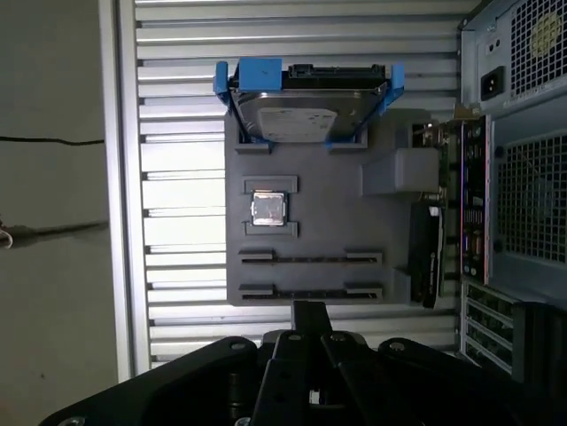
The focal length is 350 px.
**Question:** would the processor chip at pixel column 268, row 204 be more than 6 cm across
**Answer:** No

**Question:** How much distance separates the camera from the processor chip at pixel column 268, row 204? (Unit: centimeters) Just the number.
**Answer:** 35.6

